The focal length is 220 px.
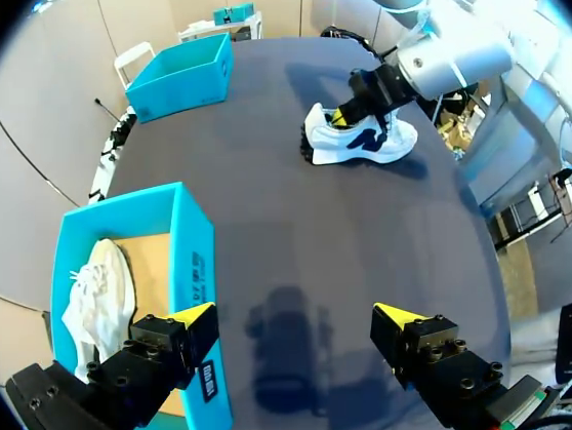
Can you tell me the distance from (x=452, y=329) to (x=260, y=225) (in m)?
0.352

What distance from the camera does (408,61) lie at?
22.6 centimetres

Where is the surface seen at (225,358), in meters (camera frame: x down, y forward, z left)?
(0.229, 0.284, 0.101)

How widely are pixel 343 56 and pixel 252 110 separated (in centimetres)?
57.0

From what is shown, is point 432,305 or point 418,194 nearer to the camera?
point 432,305

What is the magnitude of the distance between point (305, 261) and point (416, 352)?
0.305 m

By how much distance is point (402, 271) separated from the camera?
344 millimetres

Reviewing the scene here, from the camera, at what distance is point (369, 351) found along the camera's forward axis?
0.285 meters

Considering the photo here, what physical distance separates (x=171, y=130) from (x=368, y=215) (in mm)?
556

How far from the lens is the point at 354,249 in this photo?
1.201 ft

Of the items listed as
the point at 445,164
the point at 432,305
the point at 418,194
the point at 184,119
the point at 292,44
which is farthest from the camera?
the point at 292,44

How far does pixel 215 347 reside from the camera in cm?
27.2

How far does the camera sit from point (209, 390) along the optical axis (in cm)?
20.2

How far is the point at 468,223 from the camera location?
0.385 metres

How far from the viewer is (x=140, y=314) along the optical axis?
30.4cm

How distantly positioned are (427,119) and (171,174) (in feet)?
2.522

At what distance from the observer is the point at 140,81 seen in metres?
0.507

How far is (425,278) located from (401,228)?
0.366 ft

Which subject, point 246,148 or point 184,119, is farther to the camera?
point 184,119

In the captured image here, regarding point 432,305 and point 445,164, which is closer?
point 432,305

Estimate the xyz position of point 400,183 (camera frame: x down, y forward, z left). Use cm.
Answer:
(-7.3, 43.1, -25.2)

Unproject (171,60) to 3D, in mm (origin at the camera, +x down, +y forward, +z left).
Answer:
(-643, 631, 477)

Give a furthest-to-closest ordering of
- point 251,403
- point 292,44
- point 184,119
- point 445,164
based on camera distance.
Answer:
point 292,44
point 184,119
point 445,164
point 251,403
